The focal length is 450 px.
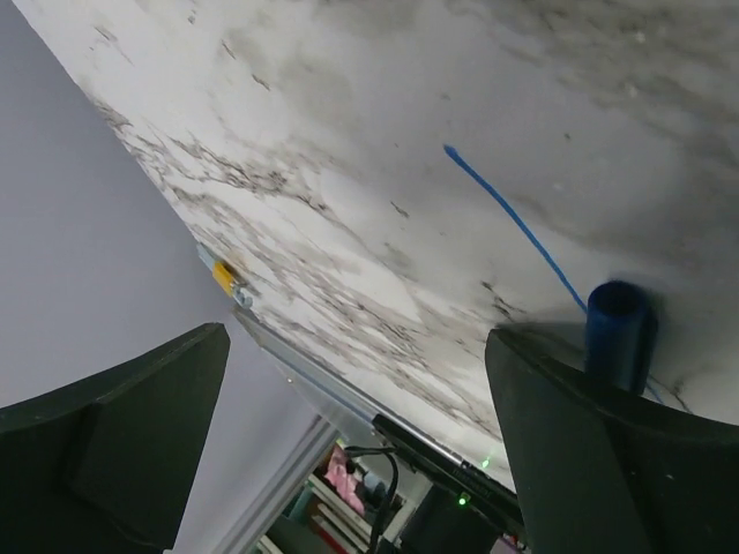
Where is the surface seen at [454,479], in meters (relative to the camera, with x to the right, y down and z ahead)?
(0.063, 0.153, 0.349)

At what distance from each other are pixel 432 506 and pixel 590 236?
310 mm

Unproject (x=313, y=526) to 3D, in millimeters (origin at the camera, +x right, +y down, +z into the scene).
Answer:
(-312, 1288, 2366)

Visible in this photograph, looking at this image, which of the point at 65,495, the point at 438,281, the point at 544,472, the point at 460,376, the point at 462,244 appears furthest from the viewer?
the point at 460,376

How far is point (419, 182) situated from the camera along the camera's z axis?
0.116 meters

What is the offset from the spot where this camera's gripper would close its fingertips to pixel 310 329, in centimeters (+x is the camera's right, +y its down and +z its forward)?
(-3.8, 1.4, 17.0)

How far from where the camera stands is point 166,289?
0.405 metres

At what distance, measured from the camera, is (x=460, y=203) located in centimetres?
11.2

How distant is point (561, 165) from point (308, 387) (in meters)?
0.486

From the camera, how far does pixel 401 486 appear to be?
40.3cm

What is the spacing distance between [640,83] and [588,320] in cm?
5.5

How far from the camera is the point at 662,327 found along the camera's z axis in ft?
0.325

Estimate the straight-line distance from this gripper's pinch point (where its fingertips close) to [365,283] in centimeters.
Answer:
4.5

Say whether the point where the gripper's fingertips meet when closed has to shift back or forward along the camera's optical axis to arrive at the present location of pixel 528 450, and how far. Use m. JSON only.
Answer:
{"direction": "back", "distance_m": 0.039}

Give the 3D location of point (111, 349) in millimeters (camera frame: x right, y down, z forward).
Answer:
(-225, 57, 386)

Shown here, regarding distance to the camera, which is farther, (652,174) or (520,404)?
(520,404)

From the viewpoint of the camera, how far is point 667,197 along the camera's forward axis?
76 mm

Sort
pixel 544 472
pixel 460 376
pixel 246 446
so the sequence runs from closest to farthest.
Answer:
1. pixel 544 472
2. pixel 460 376
3. pixel 246 446

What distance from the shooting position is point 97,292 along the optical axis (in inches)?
14.00

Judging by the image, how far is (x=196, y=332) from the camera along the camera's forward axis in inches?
5.26

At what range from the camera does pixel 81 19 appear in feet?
0.572

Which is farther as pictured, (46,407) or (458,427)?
(458,427)

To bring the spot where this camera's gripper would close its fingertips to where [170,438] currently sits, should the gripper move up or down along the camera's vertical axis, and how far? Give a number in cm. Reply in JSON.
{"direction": "down", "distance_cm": 1.9}

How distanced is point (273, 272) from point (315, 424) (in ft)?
1.588

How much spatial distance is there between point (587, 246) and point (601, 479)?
4.6 cm

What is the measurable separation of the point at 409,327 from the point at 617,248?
113mm

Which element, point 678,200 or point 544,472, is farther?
point 544,472
